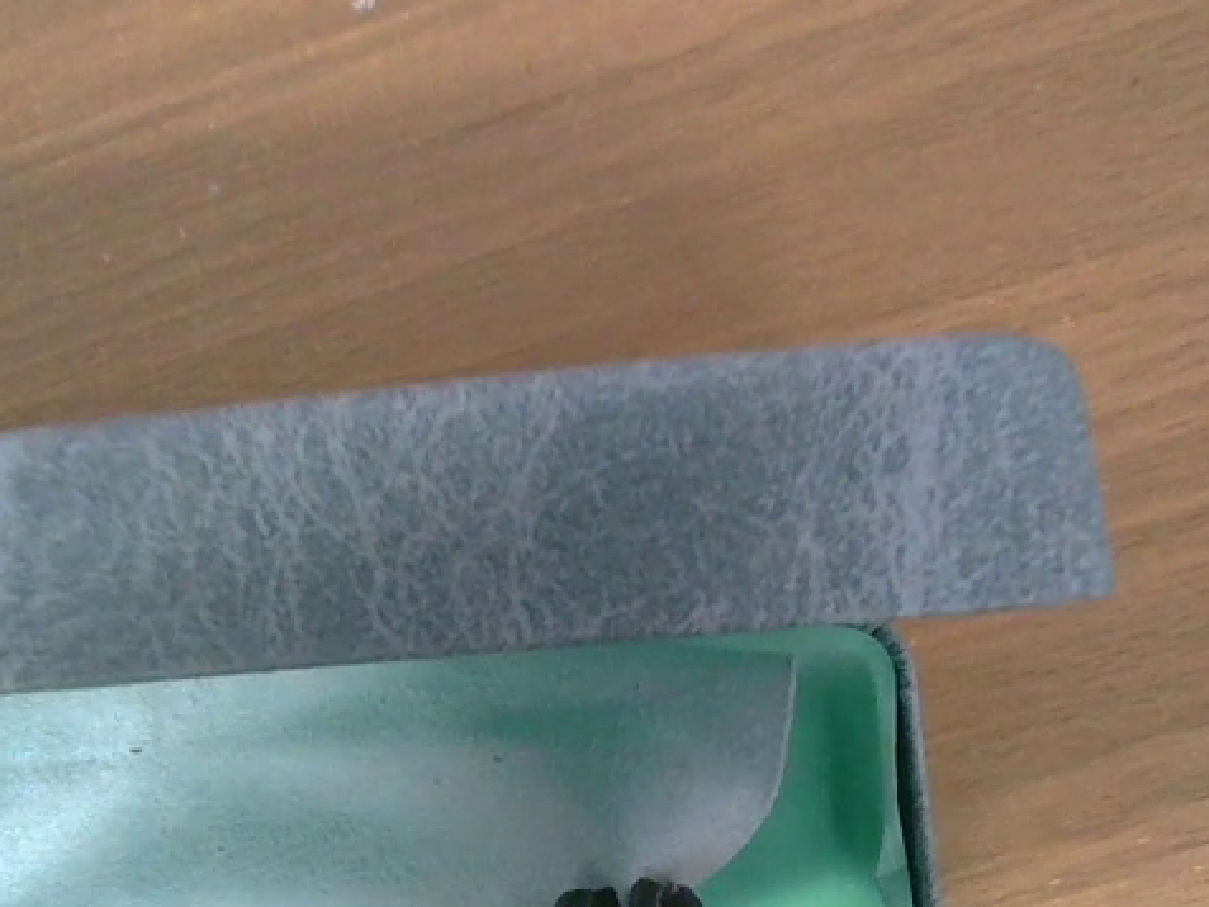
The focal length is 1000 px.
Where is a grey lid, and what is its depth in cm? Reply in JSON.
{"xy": [885, 480], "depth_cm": 5.7}
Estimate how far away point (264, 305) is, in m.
0.148
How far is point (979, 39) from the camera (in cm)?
13.9
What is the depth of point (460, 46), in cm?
14.7
